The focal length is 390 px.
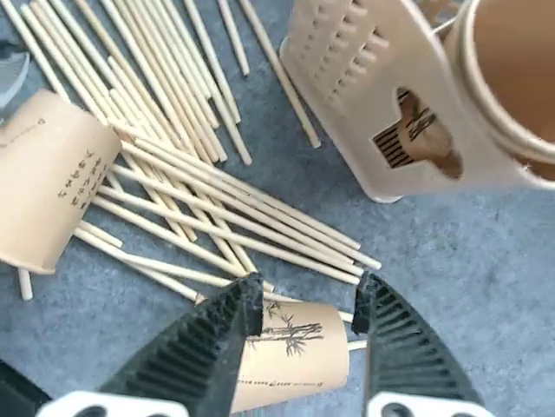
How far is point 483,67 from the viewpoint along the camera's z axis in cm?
19.7

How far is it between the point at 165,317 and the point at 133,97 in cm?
15.1

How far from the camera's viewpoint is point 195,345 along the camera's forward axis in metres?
0.09

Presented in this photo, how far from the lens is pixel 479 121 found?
136 millimetres

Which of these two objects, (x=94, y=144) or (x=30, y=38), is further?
(x=30, y=38)

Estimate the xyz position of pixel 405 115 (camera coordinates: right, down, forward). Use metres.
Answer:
(0.057, -0.045, 0.189)

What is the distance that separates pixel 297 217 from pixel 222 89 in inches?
4.09

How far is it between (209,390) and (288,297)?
7.59 inches

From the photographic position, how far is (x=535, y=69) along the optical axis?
0.18 metres

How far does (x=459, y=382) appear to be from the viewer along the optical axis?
0.267 ft

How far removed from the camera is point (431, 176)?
19.4 cm

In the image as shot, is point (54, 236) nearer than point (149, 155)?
Yes

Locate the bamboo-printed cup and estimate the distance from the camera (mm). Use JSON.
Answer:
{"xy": [290, 352], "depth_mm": 216}

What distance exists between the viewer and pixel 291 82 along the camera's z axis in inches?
11.21

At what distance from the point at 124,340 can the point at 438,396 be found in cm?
23.6

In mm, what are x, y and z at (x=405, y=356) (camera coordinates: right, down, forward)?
(27, 33, 89)

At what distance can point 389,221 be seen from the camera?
29.1 cm
